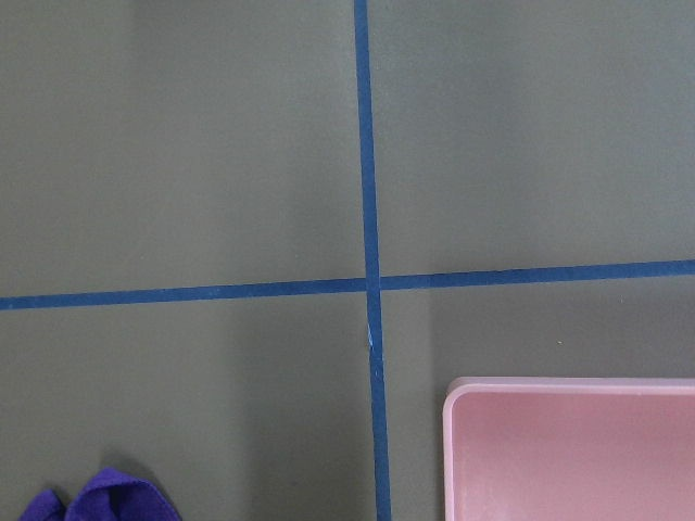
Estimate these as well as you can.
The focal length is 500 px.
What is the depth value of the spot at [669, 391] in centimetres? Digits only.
24.5
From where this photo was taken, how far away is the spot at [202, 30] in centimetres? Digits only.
40.2
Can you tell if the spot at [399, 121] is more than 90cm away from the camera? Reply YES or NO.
NO.
